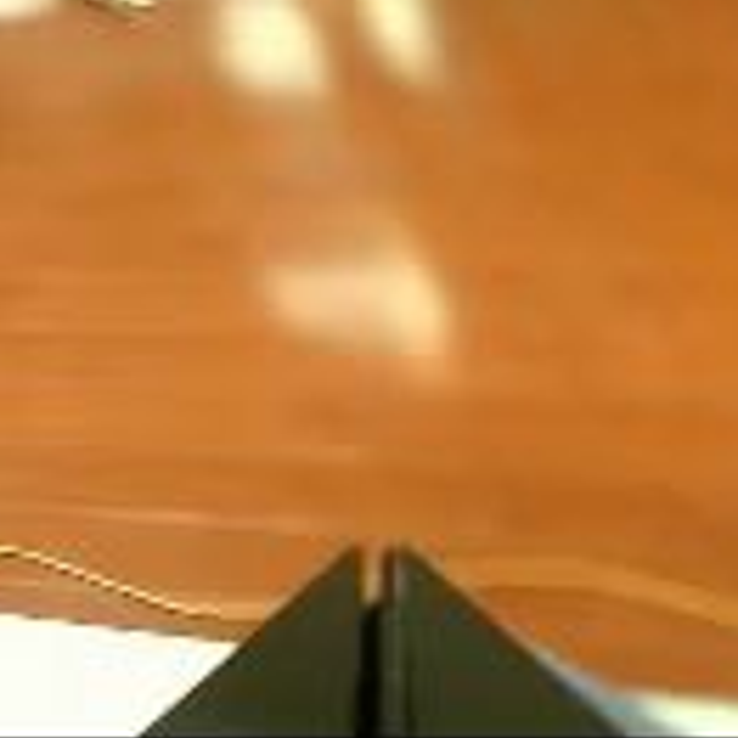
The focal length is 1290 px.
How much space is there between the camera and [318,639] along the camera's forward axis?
0.516 feet

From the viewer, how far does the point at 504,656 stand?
0.504 feet

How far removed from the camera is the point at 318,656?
152mm

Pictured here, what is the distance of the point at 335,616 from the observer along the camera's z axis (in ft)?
0.544

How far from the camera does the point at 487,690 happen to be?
14.3 cm
